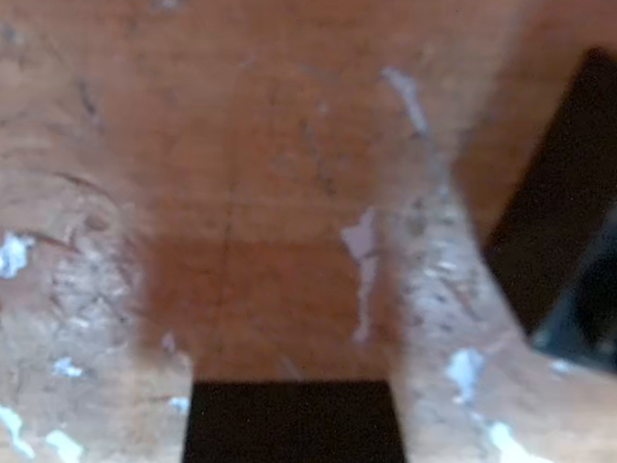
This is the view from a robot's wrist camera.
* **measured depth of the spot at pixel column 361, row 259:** 9.1 cm
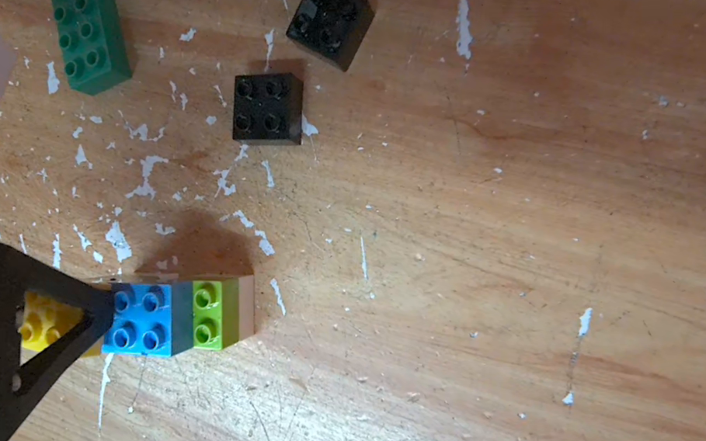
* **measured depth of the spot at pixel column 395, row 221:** 26.9 cm
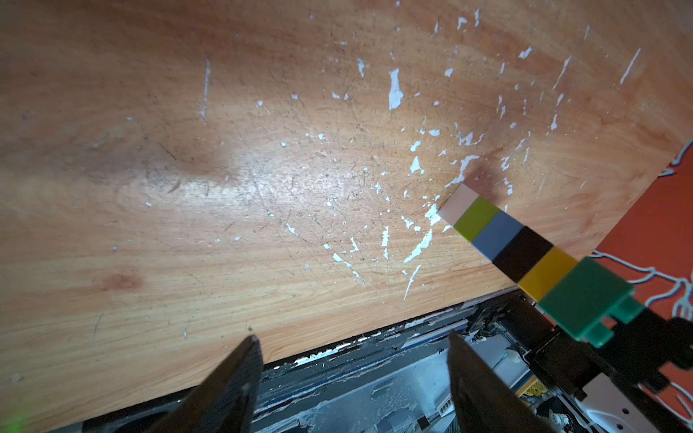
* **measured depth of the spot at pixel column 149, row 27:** 8.4 cm
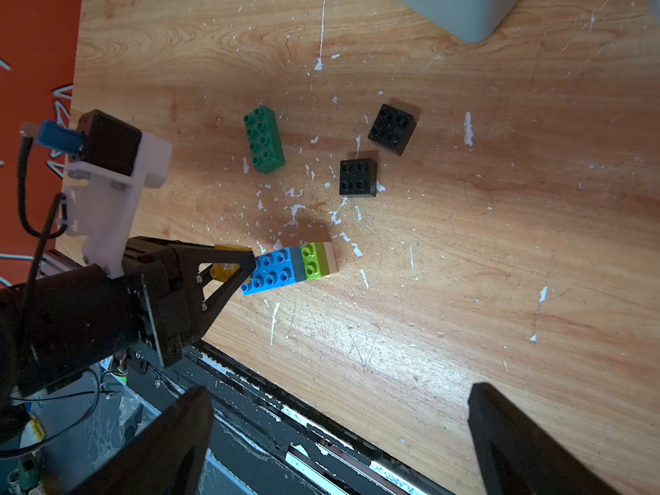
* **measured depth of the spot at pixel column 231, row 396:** 37.3 cm
